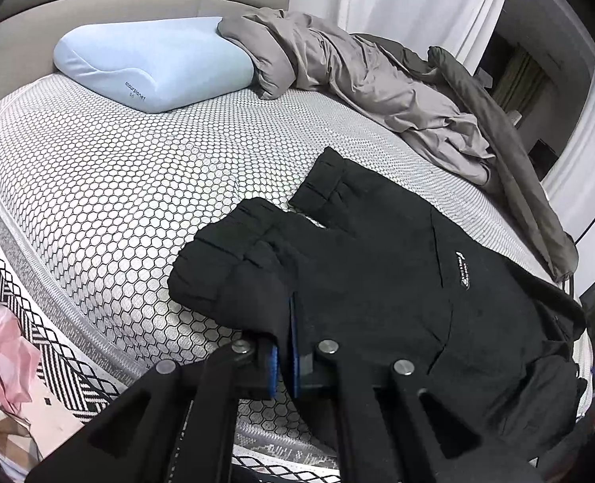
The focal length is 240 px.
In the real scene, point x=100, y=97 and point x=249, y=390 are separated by 465 mm, point to point.
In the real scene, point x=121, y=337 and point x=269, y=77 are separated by 558 mm, point to point.
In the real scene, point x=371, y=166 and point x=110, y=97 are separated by 478 mm, point to point.
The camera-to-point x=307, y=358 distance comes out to 79 mm.
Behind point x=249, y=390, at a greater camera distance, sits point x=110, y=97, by 191 mm.
